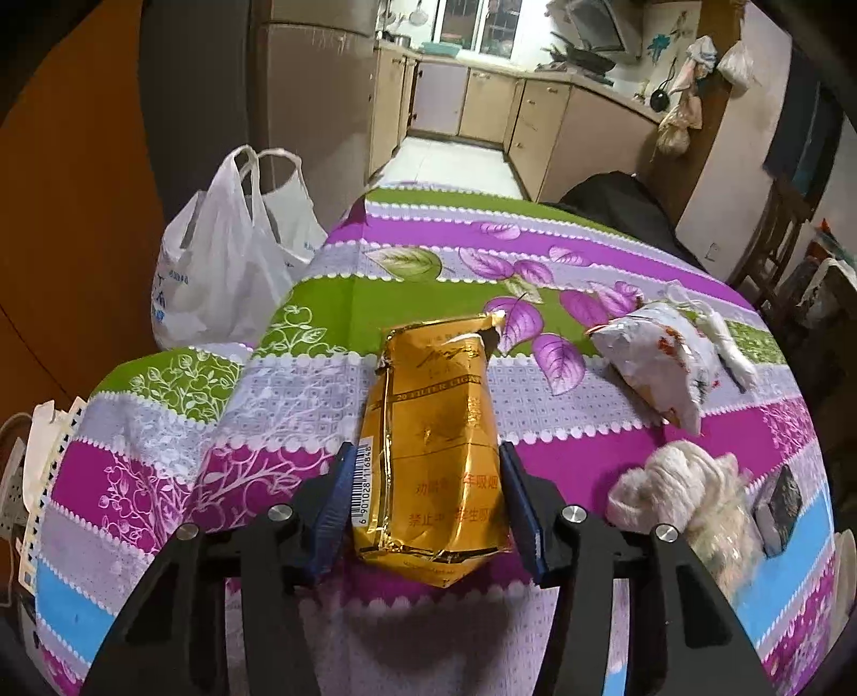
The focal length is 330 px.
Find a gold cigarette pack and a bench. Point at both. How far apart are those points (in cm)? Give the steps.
Gold cigarette pack: at (434, 444), depth ≈ 10.8 cm
Bench: at (214, 385), depth ≈ 21.5 cm
Difference across the image ≈ 16.6 cm
Depth difference = 21.5 - 10.8 = 10.7 cm
Distance = sqrt(difference across the image^2 + depth difference^2) = sqrt(16.6^2 + 10.7^2) = 19.7 cm
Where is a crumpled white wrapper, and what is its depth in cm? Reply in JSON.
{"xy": [659, 358], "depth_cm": 14.3}
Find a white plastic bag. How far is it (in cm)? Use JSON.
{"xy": [225, 267], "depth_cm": 38.1}
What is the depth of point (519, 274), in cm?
22.7
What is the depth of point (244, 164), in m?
0.379
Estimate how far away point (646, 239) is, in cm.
87.8
